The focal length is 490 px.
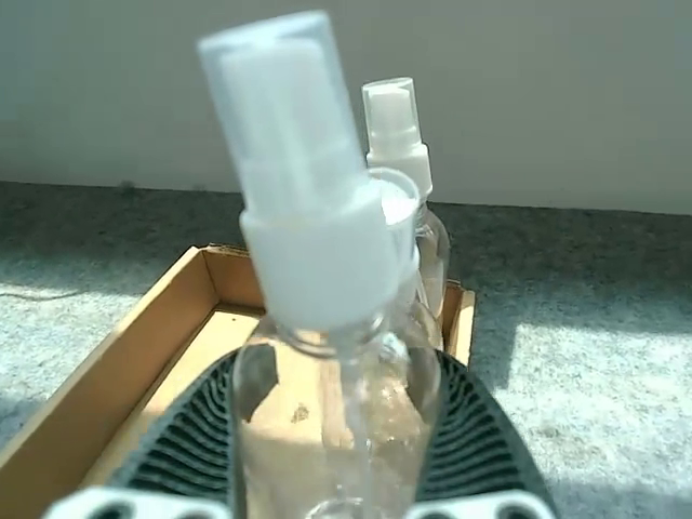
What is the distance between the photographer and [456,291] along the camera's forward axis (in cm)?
23.7

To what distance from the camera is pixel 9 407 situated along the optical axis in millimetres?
236

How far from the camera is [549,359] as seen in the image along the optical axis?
252mm

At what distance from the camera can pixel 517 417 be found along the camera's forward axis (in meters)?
0.225

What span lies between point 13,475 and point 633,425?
0.250m

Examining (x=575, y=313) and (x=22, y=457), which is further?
(x=575, y=313)

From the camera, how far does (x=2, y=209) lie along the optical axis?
1.252 feet

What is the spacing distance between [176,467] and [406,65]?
0.967 feet

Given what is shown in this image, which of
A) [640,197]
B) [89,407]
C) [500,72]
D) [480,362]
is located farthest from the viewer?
[640,197]

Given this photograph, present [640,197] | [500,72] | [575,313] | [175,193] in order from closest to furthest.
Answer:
[575,313], [500,72], [640,197], [175,193]

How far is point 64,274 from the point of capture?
12.47 inches

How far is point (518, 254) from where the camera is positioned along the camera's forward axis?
32.3 centimetres

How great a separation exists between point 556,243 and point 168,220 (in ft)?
0.915

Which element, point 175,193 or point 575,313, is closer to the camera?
point 575,313

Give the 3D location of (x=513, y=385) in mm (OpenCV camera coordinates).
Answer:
(76, 61, 239)

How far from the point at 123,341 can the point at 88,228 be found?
0.178m

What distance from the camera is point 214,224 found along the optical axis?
0.360 metres

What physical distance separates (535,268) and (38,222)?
1.175ft

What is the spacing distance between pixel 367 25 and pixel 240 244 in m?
0.165

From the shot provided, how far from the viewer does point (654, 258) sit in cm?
31.5

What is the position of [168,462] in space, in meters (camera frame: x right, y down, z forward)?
(-0.032, 0.034, 0.081)

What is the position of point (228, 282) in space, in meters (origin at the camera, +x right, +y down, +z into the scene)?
(-0.074, 0.013, 0.278)
